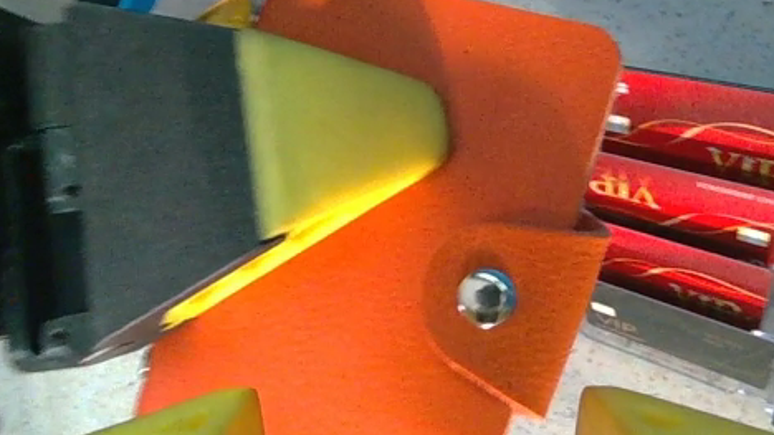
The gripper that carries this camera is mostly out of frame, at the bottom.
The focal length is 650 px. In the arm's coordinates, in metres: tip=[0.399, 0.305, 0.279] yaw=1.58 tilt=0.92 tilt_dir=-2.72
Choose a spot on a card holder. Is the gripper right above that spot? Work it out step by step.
Card holder: at (374, 323)
Where the gripper would land: (484, 420)
Error right in the picture ≈ -0.018 m
Error up in the picture ≈ 0.017 m
Picture right, in the arm's axes = (cos(yaw), sin(yaw)) = (cos(1.58), sin(1.58)) = (-0.009, 1.000)
Picture up, in the arm's axes = (-sin(yaw), cos(yaw)) = (-1.000, -0.009)
Move = error right × picture right + error up × picture up = -0.018 × (-0.009, 1.000) + 0.017 × (-1.000, -0.009) = (-0.017, -0.018) m
New position = tip + move = (0.399, 0.305) + (-0.017, -0.018) = (0.382, 0.287) m
Distance to move = √((-0.017)² + (-0.018)²) = 0.025 m
Lined up (within 0.02 m)? 0.025 ≥ 0.02, so no
